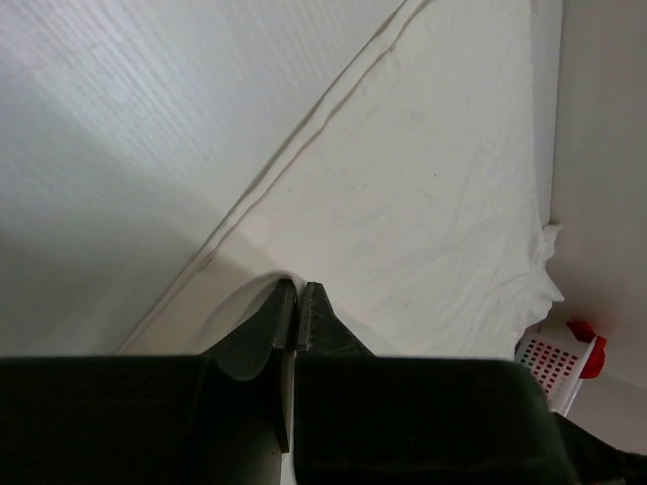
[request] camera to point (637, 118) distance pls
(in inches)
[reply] 16.0 in
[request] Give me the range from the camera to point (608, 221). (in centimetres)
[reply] 53.3 cm
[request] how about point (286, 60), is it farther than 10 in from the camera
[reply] No
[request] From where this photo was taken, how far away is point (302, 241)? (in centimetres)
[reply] 21.6 cm
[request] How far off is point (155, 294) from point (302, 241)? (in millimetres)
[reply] 82 mm
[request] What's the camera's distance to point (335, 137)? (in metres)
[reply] 0.206 m
